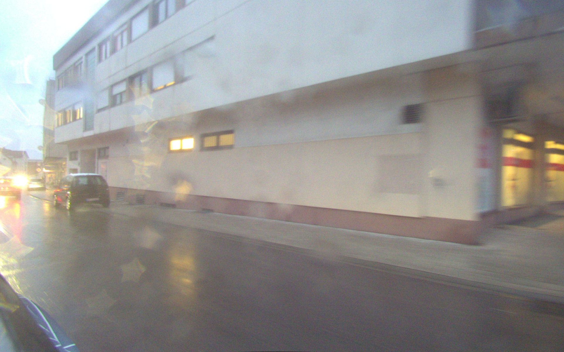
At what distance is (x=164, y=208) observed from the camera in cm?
1358

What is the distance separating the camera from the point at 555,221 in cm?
825

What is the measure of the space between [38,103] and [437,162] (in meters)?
35.3

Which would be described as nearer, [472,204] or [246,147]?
[472,204]

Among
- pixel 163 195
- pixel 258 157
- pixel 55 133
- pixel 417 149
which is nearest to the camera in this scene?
pixel 417 149

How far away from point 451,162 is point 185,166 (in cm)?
1027

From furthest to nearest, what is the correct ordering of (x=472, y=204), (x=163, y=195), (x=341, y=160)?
(x=163, y=195) → (x=341, y=160) → (x=472, y=204)

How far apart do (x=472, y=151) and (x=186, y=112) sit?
9.49 meters

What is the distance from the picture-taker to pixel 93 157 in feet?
77.0

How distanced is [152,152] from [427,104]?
12.9 m

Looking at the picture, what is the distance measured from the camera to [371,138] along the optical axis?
7.36 metres

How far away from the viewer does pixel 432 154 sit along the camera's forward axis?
21.1 feet

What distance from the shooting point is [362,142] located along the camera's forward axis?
24.6ft

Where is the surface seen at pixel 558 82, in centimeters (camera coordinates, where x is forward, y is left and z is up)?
(732, -701, 224)

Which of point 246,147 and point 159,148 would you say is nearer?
point 246,147

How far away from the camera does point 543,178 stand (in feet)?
33.9

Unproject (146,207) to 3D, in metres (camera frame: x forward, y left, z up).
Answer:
(14.36, 6.44, -1.54)

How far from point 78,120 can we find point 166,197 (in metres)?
12.0

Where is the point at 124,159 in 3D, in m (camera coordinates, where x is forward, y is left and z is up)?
(17.22, 8.99, 0.91)

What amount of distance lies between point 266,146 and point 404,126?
4372 mm

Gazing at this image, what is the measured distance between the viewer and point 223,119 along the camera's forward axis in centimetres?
1124

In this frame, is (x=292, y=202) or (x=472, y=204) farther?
(x=292, y=202)

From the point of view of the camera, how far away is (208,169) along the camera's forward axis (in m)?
11.8
